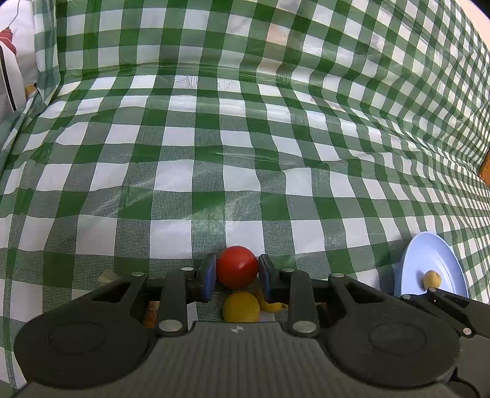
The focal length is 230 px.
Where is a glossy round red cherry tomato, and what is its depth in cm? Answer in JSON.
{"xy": [237, 265], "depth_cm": 14.4}
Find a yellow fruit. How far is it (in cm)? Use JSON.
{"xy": [240, 307], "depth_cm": 14.0}
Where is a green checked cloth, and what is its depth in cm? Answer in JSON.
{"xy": [312, 134], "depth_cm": 28.2}
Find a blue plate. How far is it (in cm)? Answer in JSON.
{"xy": [427, 252], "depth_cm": 22.2}
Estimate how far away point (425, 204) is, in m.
0.28
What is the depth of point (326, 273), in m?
0.19
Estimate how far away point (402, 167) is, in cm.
30.6
